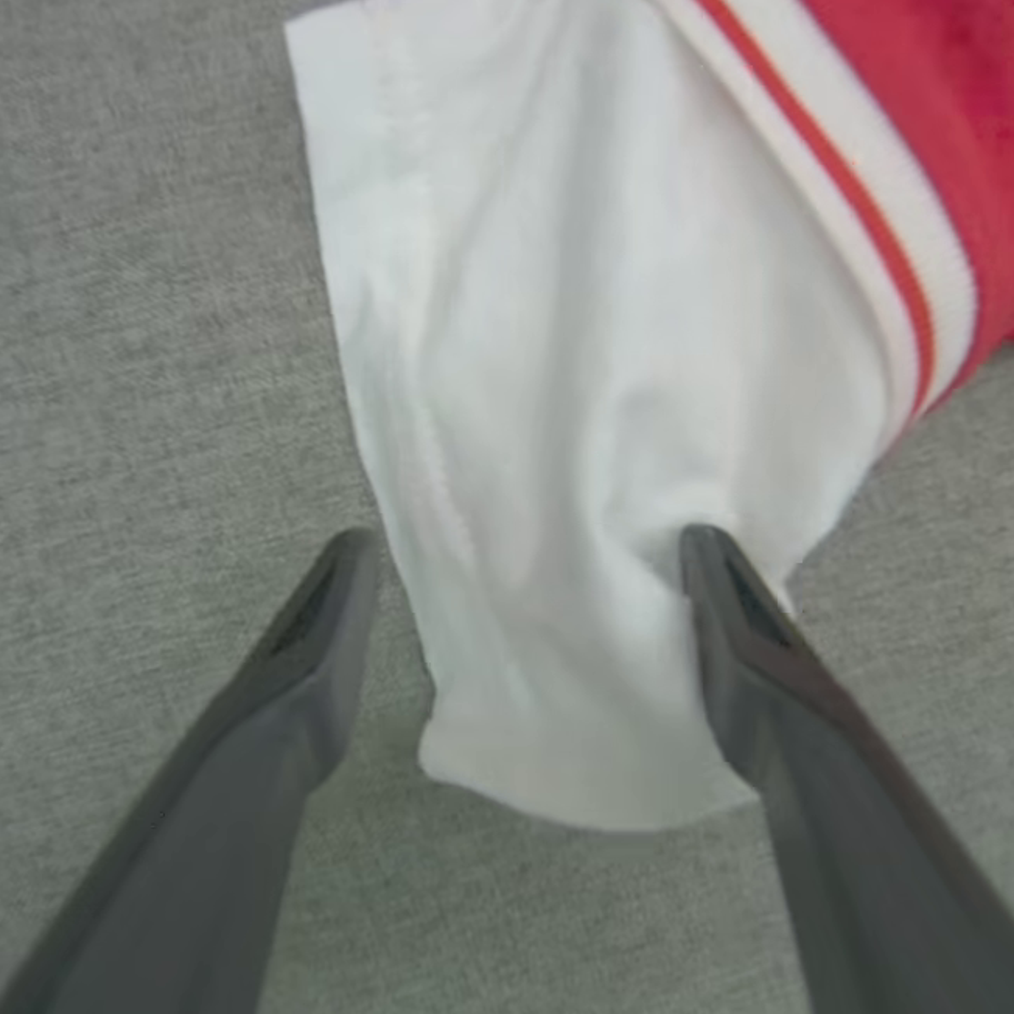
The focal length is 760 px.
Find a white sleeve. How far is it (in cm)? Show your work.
Location: (624, 372)
Opposite edges: (358, 440), (884, 333)
Size in the image = √((884 − 358)² + (440 − 333)²) = 537 px
Physical size ≈ 7.7 cm
Distance = focal length × physical size ÷ size in the image = 760 × 7.7 ÷ 537 = 10.9 cm
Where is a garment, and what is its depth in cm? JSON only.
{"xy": [714, 188], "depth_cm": 10.0}
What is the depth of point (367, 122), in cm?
11.6
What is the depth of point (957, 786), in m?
0.135
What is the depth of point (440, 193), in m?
0.116
